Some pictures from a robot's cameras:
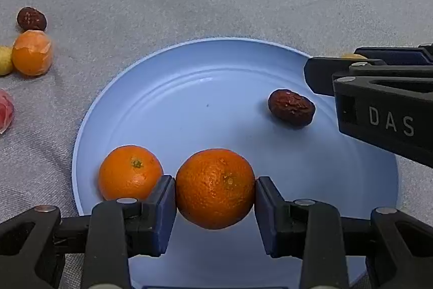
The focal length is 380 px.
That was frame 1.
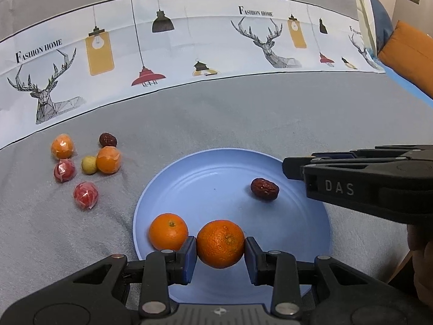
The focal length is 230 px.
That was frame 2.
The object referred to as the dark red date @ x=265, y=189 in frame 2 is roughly 3.5 centimetres long.
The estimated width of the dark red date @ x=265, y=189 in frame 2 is 2.4 centimetres.
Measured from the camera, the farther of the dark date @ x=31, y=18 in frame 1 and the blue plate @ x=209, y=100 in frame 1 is the dark date.
